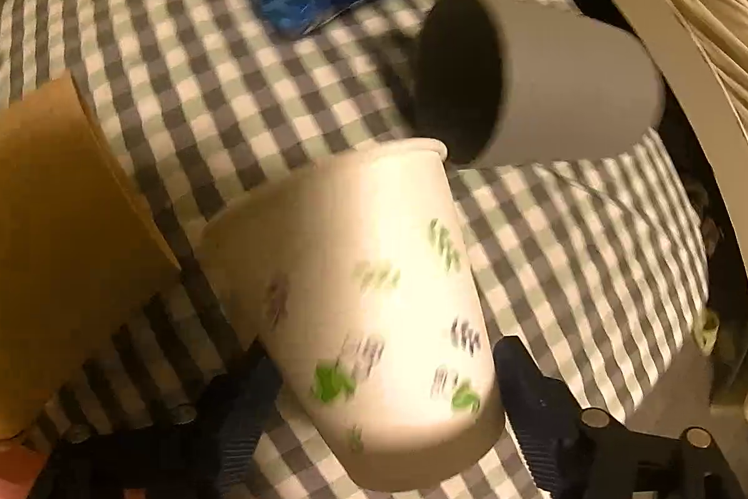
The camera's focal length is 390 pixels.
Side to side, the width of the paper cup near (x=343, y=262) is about 55 mm.
